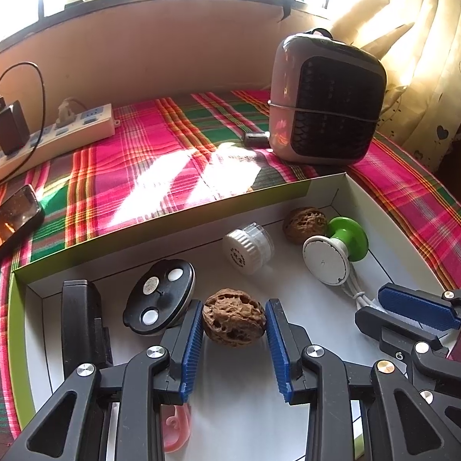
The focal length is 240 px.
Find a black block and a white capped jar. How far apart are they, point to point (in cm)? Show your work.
Black block: pixel (81, 323), depth ≈ 9.3 cm
White capped jar: pixel (248, 247), depth ≈ 12.5 cm
Offset in the image plane ≈ 8.9 cm
Depth offset = 12.5 - 9.3 = 3.2 cm
Straight-line distance = √(offset in the image plane² + depth offset²) = √(8.9² + 3.2²) = 9.5 cm
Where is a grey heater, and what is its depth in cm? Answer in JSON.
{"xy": [326, 103], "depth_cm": 16.9}
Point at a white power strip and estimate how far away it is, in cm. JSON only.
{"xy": [41, 146], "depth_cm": 20.4}
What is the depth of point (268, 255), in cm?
13.3
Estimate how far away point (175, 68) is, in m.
0.327
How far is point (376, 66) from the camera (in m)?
0.141
